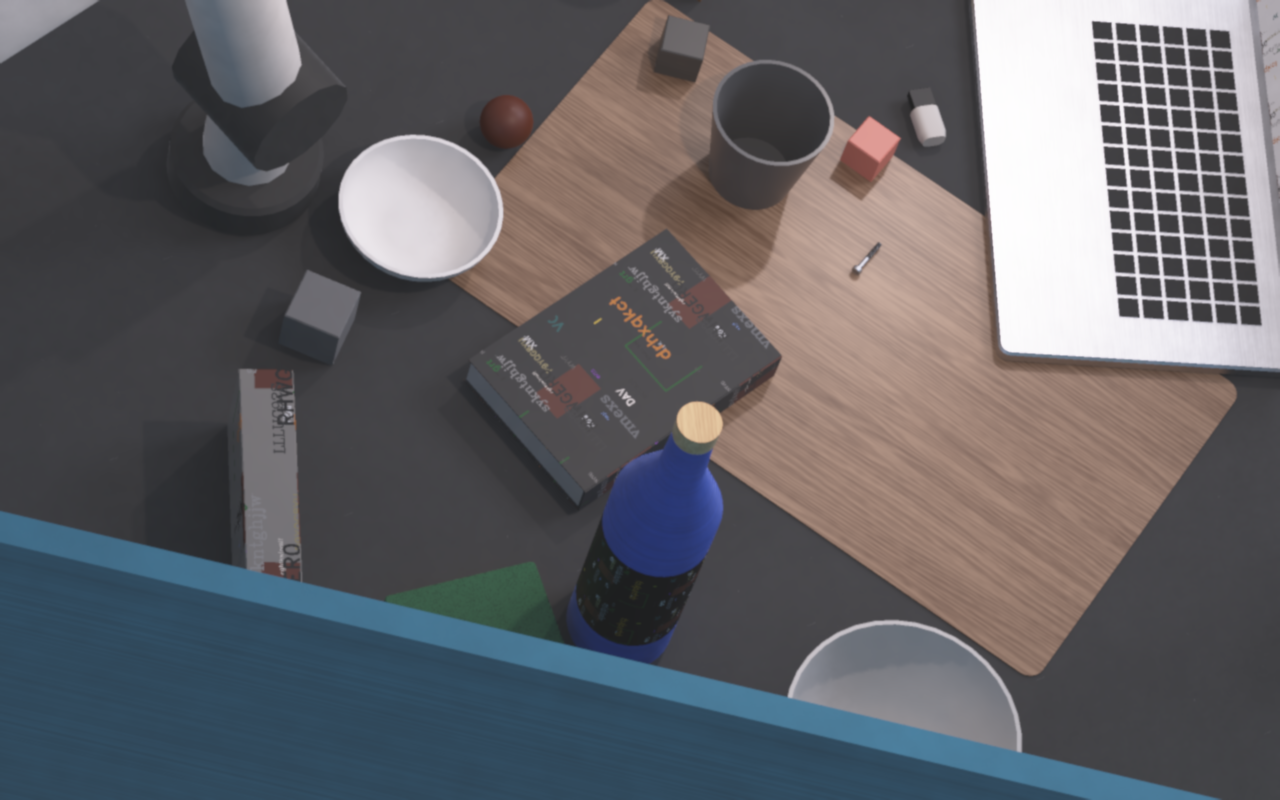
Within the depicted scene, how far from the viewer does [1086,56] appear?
339.8 cm

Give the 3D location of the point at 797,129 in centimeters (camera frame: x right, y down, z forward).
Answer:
(11.8, -20.2, 328.8)

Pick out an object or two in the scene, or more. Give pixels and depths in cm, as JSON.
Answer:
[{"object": "plug", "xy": [926, 117], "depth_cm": 334.1}, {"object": "book", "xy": [620, 366], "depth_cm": 317.2}]

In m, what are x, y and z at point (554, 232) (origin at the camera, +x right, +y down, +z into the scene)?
(-0.063, -0.124, 3.251)

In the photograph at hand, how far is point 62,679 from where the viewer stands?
2.747 m

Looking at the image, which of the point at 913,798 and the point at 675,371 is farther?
the point at 675,371

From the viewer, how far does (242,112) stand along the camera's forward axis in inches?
121.45

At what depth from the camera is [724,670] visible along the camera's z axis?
310.7 centimetres

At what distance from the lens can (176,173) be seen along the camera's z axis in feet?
10.448

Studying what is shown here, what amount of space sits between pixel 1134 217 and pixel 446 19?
54.2 centimetres

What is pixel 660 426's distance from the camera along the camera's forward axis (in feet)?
10.349

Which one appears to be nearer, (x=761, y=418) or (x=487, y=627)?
(x=487, y=627)

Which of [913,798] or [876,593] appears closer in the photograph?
[913,798]

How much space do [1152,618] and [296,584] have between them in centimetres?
81.1

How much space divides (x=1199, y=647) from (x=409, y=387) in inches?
23.66

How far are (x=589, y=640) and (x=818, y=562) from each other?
193 millimetres

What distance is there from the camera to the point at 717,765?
2693 millimetres

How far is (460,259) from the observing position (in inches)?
126.54
